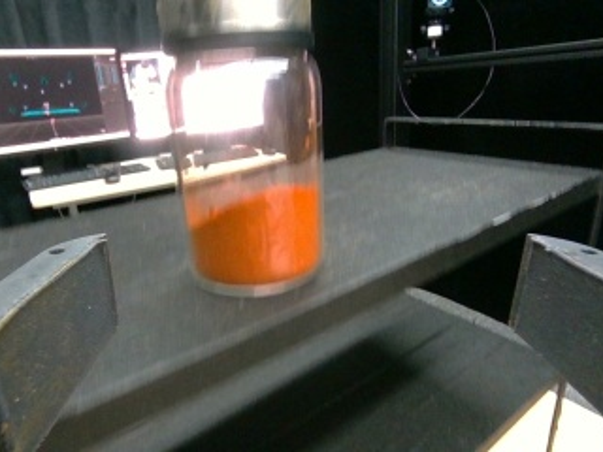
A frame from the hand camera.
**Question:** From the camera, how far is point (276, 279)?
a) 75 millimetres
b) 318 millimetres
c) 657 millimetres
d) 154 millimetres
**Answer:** d)

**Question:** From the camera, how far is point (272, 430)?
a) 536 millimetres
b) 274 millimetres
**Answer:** b)

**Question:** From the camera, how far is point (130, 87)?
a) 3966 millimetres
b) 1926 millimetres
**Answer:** b)

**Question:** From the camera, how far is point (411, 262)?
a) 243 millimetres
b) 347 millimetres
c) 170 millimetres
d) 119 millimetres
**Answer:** c)

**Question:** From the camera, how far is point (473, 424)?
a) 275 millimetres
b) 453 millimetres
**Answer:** a)

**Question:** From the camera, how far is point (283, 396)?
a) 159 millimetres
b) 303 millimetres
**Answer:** b)

